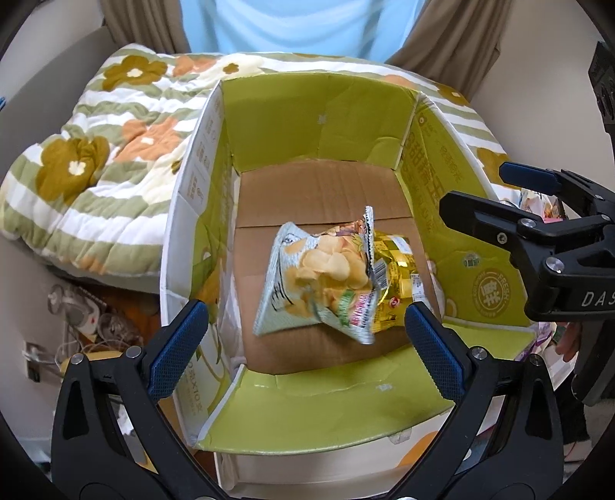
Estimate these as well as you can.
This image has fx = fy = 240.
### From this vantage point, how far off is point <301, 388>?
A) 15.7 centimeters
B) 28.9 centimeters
A)

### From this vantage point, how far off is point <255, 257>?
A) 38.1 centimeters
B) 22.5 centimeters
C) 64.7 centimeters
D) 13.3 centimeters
B)

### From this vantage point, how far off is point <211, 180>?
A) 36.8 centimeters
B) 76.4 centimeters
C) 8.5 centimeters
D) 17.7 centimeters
D)

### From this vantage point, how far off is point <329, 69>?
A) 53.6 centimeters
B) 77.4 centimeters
B)

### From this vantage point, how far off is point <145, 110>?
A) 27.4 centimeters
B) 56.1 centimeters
B)

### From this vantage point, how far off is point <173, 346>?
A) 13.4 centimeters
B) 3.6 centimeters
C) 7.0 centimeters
C)

